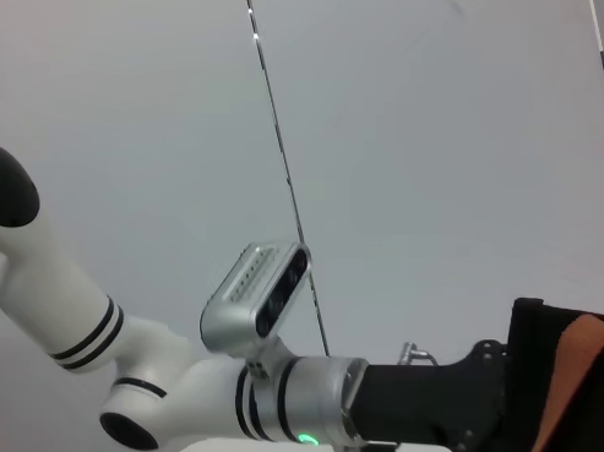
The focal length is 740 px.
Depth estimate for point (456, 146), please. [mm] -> 878 millimeters from the camera.
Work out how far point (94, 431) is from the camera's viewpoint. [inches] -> That's 34 inches.
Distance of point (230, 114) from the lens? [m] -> Maybe 0.85 meters.
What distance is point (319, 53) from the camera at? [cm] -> 85 centimeters or so.
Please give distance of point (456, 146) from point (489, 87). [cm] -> Roughly 8 centimeters in a straight line.
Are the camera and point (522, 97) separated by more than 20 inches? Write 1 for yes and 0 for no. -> 1
